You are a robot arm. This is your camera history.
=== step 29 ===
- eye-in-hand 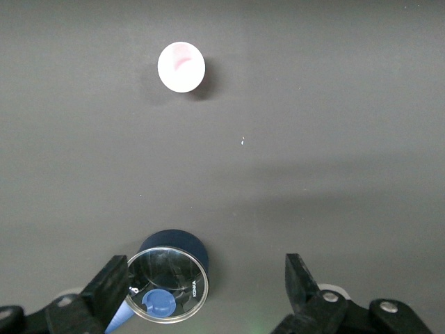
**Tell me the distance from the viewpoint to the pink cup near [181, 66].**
46.4 cm

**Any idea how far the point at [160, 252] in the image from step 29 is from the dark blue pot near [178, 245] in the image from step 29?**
3.6 cm

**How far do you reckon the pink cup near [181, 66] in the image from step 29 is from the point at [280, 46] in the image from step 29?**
18.8 cm

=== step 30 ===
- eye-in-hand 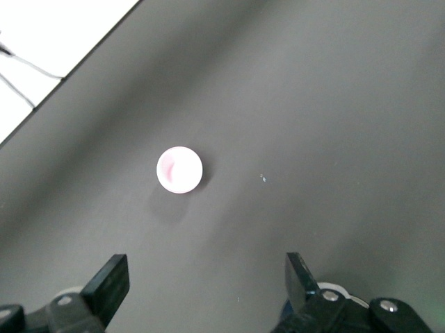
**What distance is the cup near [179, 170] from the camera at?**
48.5 cm

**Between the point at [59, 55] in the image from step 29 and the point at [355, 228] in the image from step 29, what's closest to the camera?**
The point at [59, 55] in the image from step 29

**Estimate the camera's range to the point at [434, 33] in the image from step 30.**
66.4 cm

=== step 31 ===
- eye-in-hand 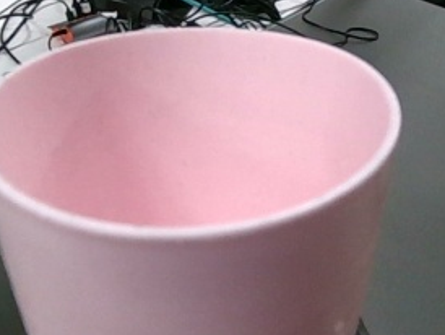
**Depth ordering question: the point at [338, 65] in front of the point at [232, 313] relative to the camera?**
Nope

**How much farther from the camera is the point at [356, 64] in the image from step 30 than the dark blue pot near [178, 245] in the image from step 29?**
8.7 cm

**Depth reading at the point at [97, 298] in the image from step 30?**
11.6 cm

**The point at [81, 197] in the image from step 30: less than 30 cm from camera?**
Nope

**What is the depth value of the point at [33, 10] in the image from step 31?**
106.4 cm

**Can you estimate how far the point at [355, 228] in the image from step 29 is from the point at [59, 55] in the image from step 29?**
69.0 cm

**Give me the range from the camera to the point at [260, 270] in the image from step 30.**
52.6 cm

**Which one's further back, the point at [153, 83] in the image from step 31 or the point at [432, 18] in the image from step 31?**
The point at [432, 18] in the image from step 31

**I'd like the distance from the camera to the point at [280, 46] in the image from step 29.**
49.6 cm

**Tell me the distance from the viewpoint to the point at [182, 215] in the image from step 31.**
15.2 cm

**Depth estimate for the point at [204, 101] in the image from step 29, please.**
52.0 cm

